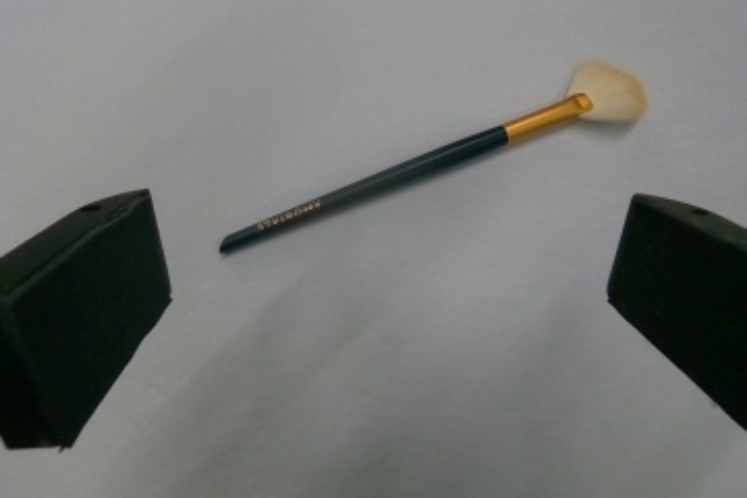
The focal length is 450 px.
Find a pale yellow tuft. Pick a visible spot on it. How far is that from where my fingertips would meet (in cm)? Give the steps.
Where the fingertips would meet: at (383, 229), depth ~ 10.8 cm
Pale yellow tuft: at (602, 81), depth ~ 17.2 cm
Ahead = object depth - fingertip depth = 17.2 - 10.8 = 6.4 cm
Right of the fingertips ~ 8.7 cm
Down from the fingertips ~ -6.0 cm
Straight-line distance = sqrt(ahead**2 + right**2 + down**2) = sqrt(6.4**2 + 8.7**2 + (-6.0)**2) = 12.4 cm
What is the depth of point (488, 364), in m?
0.151
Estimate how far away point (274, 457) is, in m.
0.144
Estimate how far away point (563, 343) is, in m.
0.153
